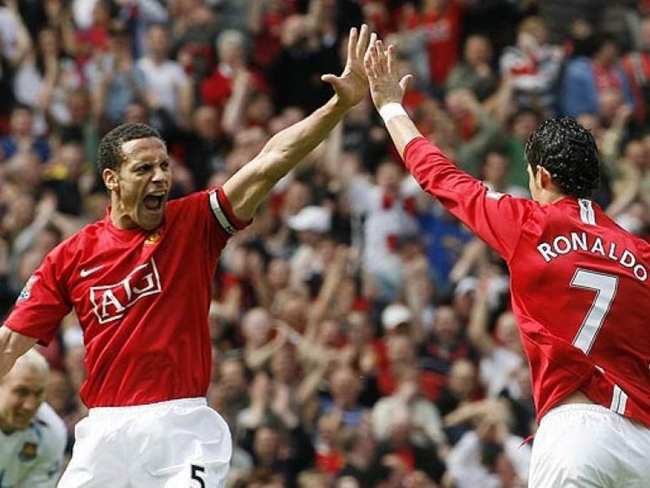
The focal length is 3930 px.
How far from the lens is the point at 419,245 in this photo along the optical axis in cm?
3737

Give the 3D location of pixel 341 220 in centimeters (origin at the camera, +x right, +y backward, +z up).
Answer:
(16, -3775, 23)

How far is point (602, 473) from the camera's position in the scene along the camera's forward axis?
1804cm

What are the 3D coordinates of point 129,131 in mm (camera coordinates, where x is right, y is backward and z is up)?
(-1001, -20166, 577)

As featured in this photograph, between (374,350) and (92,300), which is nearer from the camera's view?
(92,300)

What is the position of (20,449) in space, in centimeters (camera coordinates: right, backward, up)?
(-178, -2300, -120)

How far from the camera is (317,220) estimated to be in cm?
3744

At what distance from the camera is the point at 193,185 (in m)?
39.0

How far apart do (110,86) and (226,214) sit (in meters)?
20.1

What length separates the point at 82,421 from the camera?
1989cm

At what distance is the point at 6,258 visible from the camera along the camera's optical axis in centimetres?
3672

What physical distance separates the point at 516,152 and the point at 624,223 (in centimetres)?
284

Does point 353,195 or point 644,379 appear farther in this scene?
point 353,195

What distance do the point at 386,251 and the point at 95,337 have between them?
1772 centimetres

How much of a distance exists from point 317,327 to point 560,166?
16.7 m

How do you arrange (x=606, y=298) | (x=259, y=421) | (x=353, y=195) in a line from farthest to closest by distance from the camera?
(x=353, y=195) → (x=259, y=421) → (x=606, y=298)

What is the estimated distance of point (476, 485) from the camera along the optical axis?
107ft

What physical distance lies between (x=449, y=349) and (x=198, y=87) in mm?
7159

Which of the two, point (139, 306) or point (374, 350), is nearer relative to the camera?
point (139, 306)

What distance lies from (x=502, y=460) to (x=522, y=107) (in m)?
9.09

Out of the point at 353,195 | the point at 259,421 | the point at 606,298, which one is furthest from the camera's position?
the point at 353,195

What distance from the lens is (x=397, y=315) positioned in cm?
3525

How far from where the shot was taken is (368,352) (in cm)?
3500
